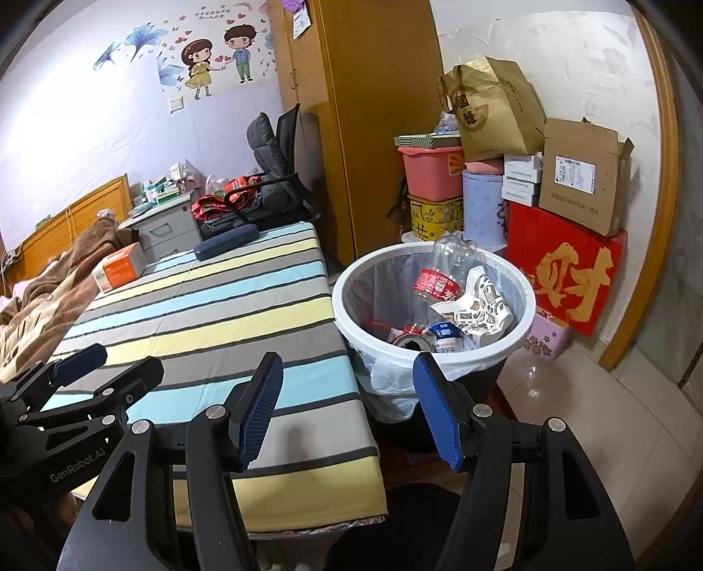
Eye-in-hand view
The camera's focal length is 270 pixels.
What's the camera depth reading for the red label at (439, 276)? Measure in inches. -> 12.5 inches.
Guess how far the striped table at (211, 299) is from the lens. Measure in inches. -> 14.5 inches.
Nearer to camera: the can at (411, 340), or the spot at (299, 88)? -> The can at (411, 340).
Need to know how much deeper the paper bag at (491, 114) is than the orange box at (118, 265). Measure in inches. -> 3.8 inches.
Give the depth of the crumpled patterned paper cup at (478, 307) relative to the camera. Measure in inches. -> 10.8 inches.
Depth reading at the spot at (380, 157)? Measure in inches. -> 37.5 inches.
